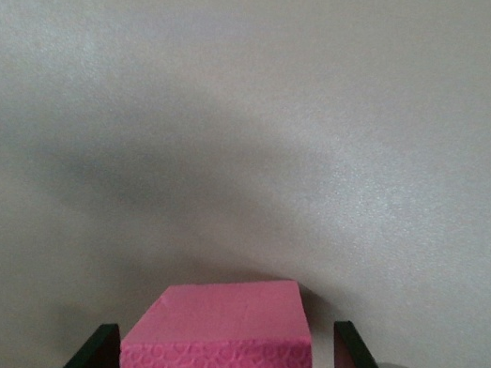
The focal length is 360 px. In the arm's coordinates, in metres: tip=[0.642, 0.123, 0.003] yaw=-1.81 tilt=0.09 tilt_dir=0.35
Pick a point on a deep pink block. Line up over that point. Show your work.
Deep pink block: at (217, 362)
Going straight down, the gripper lands at: (228, 327)
Offset right in the picture ≈ 0.002 m
Offset up in the picture ≈ 0.011 m (as if seen from straight overhead; perspective puts the point's pixel below the landing spot)
Picture right, in the arm's axes = (cos(yaw), sin(yaw)) = (cos(-1.81), sin(-1.81)) = (-0.237, -0.972)
Picture up, in the arm's axes = (-sin(yaw), cos(yaw)) = (0.972, -0.237)
Move = offset right × picture right + offset up × picture up = 0.002 × (-0.237, -0.972) + 0.011 × (0.972, -0.237) = (0.010, -0.005) m
Target = tip + move = (0.642, 0.123) + (0.010, -0.005) = (0.652, 0.118) m
Distance to move = √(0.010² + (-0.005)²) = 0.011 m
Lined up before the move (within 0.02 m)? 0.011 < 0.02, so yes
